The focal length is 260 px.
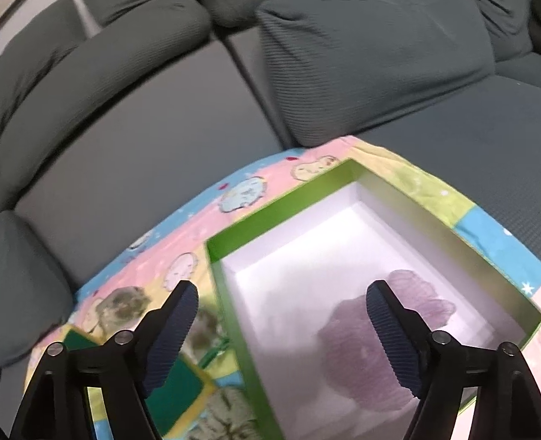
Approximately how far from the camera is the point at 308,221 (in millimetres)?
326

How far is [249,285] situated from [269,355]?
0.100 m

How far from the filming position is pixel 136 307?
0.379m

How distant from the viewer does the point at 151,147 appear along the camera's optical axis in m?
0.573

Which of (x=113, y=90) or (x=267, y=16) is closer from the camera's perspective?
(x=267, y=16)

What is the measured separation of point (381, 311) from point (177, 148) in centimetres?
59.8

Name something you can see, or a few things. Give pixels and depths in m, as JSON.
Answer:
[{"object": "purple cloth", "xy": [354, 345], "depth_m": 0.192}]

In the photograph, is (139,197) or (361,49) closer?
(361,49)

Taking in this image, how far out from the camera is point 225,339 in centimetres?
26.1

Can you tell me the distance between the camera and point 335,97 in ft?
1.431

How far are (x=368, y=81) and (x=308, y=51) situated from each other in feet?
0.406

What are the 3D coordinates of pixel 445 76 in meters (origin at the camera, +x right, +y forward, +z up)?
(0.393, 0.434, 0.324)

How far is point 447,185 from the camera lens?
0.281 metres

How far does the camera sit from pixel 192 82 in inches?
21.49

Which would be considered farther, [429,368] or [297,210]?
[297,210]

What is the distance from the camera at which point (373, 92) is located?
1.410 ft

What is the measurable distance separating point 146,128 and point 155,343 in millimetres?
606

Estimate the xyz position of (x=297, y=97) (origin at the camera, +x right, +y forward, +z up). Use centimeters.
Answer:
(4.9, 46.4, 23.2)
